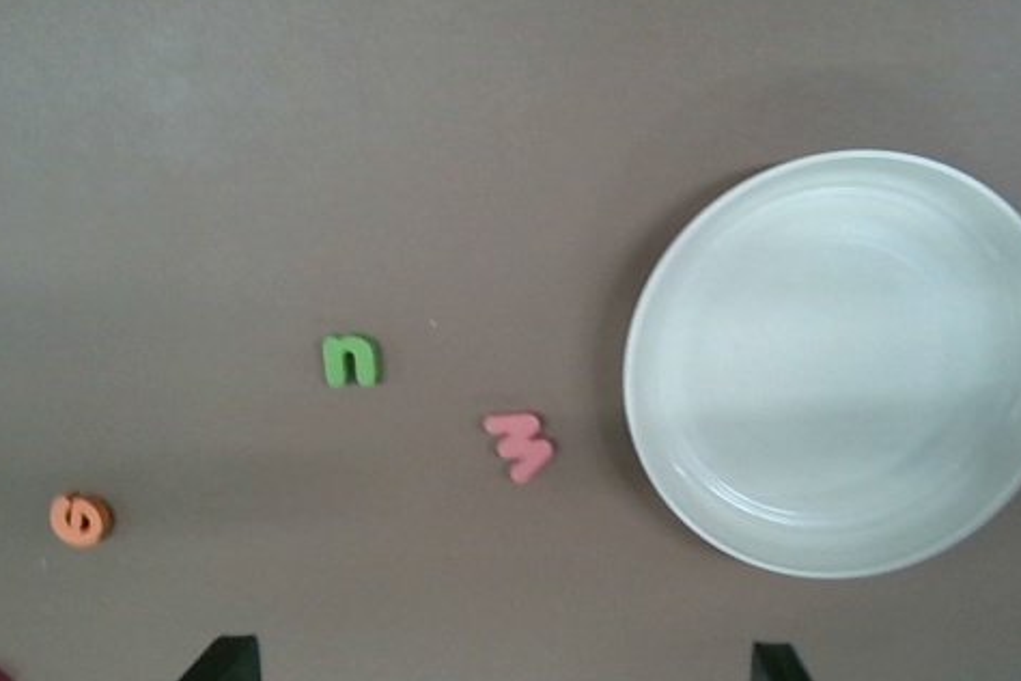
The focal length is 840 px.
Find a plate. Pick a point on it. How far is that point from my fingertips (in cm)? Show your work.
Where the fingertips would meet: at (512, 660), depth ≈ 16.4 cm
Plate: at (847, 352), depth ≈ 39.0 cm
Ahead = object depth − fingertip depth = 39.0 − 16.4 = 22.6 cm
Right of the fingertips ≈ 14.2 cm
Down from the fingertips ≈ -6.2 cm
Distance = √(ahead² + right² + down²) = √(22.6² + 14.2² + (-6.2)²) = 27.4 cm
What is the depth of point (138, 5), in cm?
35.8
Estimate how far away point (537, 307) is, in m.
0.390
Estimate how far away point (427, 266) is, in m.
0.385
